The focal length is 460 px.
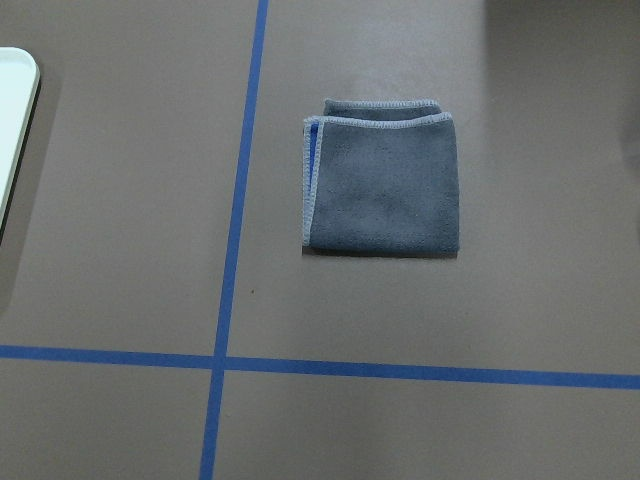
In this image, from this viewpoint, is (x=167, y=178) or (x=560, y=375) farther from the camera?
(x=167, y=178)

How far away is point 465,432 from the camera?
33.3 centimetres

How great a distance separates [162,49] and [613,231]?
0.434 metres

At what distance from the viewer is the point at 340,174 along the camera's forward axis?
15.14 inches

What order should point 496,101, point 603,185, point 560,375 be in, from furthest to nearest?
point 496,101, point 603,185, point 560,375

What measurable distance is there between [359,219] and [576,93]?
22.5 centimetres

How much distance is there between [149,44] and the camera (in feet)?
1.485

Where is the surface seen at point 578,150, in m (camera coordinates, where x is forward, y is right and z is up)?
(0.388, 0.216, 0.074)

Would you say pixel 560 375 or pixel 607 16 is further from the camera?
pixel 607 16

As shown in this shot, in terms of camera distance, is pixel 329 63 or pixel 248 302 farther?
pixel 329 63

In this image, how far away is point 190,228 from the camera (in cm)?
39.3

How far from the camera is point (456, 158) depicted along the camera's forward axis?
0.375 metres

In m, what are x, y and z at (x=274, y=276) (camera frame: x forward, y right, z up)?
(0.376, -0.038, -0.031)

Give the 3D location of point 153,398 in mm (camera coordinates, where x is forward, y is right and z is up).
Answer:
(355, -129, -123)

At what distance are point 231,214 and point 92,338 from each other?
0.490ft

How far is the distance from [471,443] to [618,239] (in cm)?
19.7

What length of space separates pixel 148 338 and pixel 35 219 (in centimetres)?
15.4

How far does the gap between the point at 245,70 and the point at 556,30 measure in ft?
0.950

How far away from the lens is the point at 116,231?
398mm

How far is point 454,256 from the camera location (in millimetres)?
370

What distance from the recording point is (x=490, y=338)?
35.0 centimetres

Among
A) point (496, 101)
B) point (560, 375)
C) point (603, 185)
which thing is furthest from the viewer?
point (496, 101)

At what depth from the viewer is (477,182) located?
38.7cm
